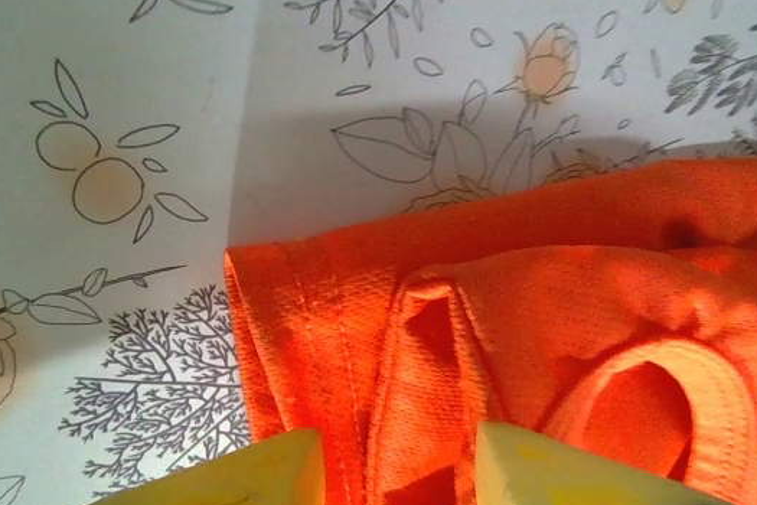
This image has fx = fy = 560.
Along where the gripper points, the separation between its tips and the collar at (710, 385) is 3.0 cm.
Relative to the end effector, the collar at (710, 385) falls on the right.
